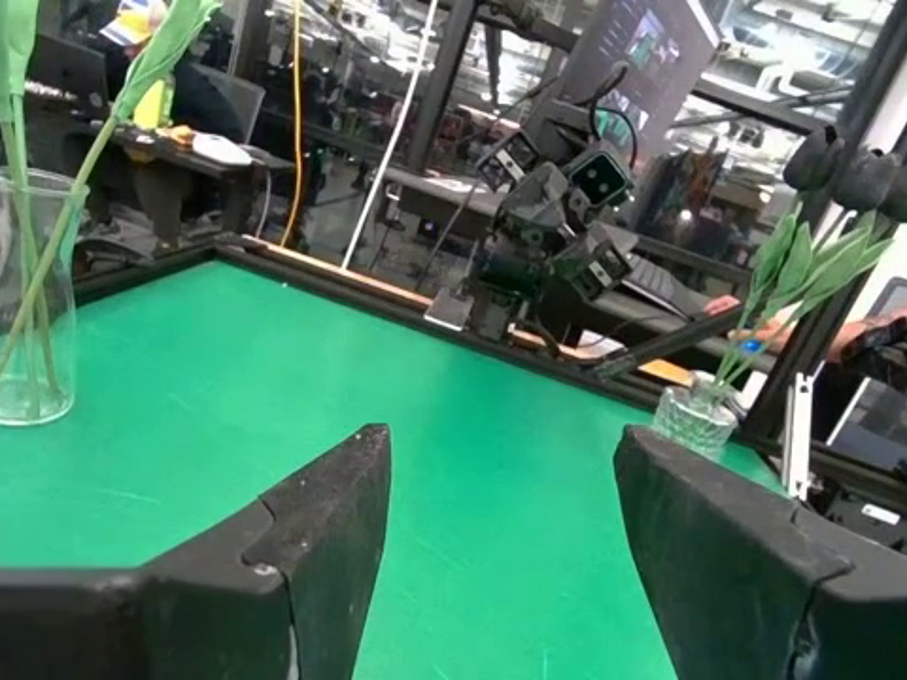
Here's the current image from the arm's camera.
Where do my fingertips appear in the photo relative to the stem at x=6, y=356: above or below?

below

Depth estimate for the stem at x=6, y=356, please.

35.9cm

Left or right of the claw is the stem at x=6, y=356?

left

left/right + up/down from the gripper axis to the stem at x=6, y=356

left 26.6cm, down 7.2cm

